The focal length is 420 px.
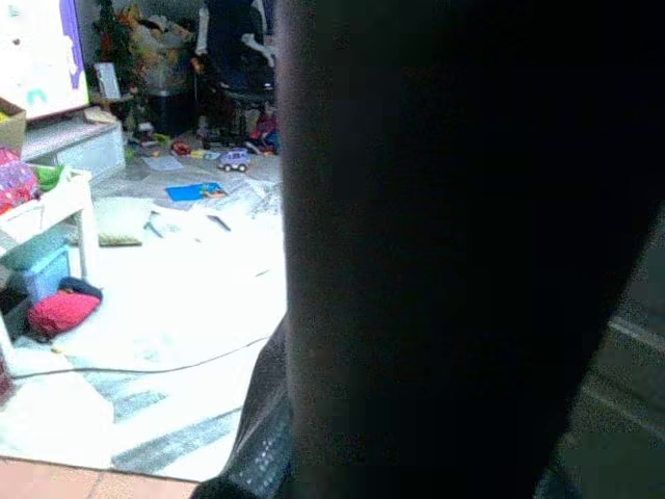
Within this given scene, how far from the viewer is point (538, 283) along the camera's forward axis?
0.053 metres

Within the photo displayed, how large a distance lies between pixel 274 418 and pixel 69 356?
1.371m

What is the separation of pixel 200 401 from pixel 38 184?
0.769 metres

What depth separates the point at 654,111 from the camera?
0.048 m

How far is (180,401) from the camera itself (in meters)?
1.091

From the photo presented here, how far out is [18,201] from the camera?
106.3cm

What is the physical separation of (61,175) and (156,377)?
2.174 feet

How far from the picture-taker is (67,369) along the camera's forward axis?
1.143m

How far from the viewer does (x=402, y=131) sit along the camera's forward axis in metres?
0.049

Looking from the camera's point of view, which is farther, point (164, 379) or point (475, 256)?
point (164, 379)

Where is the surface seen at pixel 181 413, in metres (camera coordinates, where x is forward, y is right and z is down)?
(1.063, -0.377, 0.426)

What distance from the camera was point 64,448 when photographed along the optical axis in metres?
0.947

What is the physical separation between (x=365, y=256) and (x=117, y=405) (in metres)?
1.213

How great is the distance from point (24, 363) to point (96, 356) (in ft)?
0.568

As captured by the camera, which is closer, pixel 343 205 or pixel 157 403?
pixel 343 205

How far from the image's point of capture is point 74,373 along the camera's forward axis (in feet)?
3.723

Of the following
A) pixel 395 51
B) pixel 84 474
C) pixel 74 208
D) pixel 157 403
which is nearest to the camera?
pixel 395 51

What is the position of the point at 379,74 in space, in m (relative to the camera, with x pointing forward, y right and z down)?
(0.048, 0.006, -0.019)

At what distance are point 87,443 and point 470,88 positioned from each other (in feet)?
3.864

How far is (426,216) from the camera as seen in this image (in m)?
0.051

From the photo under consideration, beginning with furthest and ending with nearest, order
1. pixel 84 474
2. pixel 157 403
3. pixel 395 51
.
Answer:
pixel 157 403
pixel 84 474
pixel 395 51

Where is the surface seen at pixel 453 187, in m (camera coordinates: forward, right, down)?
(0.050, 0.015, -0.007)
